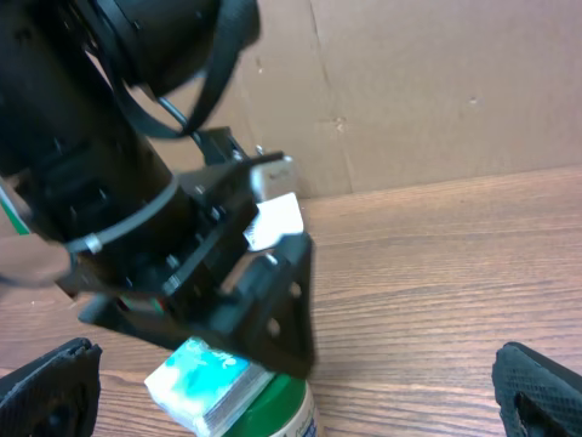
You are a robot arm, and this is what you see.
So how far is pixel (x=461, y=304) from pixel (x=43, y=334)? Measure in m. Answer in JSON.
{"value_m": 0.503}
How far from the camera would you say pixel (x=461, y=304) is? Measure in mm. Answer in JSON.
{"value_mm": 354}
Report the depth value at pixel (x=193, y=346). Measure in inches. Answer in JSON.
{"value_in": 9.0}
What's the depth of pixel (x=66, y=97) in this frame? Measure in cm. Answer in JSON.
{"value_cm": 14.9}
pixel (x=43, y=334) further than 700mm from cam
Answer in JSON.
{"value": false}
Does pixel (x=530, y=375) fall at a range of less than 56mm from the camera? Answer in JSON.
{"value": false}
